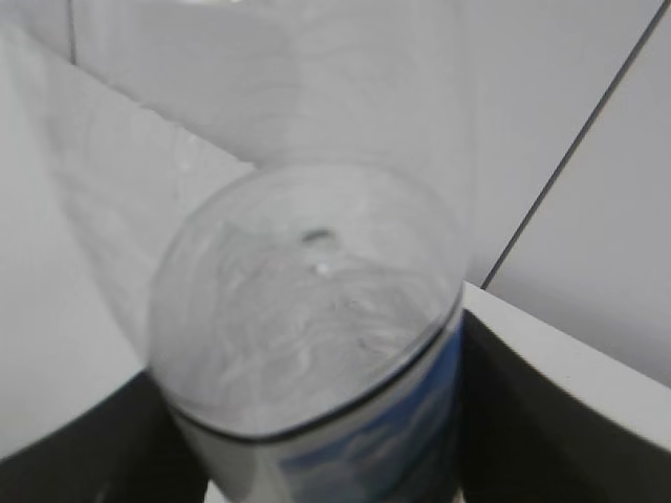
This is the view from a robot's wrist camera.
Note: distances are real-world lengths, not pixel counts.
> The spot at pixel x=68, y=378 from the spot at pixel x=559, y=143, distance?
Approximately 29.6 cm
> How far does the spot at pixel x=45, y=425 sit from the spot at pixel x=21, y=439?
Approximately 1.1 cm
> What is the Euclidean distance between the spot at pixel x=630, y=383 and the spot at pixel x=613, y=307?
Approximately 5.0 cm
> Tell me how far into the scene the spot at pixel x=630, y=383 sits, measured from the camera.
Approximately 33.8 cm
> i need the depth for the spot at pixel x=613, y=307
Approximately 35.5 cm
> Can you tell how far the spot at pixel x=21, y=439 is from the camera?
Approximately 23.1 cm
